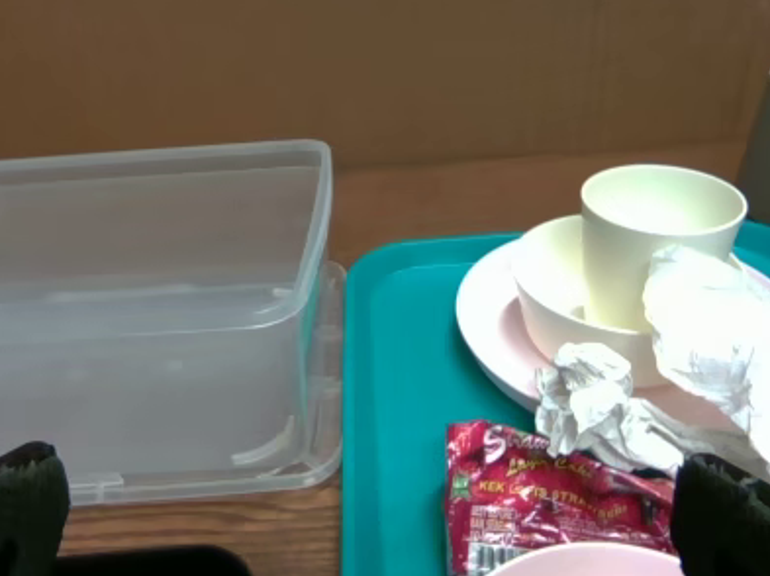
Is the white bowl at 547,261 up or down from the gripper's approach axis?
down
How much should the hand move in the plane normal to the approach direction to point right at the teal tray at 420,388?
0.026 m to the right, 0.144 m down
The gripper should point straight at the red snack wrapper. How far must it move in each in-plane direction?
0.062 m to the right, 0.122 m down
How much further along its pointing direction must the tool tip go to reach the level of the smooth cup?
approximately 0.240 m
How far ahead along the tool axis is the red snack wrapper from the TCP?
approximately 0.108 m
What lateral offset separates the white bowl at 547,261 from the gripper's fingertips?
0.102 m to the right
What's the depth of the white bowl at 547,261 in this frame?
approximately 0.369 m
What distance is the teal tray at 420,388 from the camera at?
approximately 0.343 m
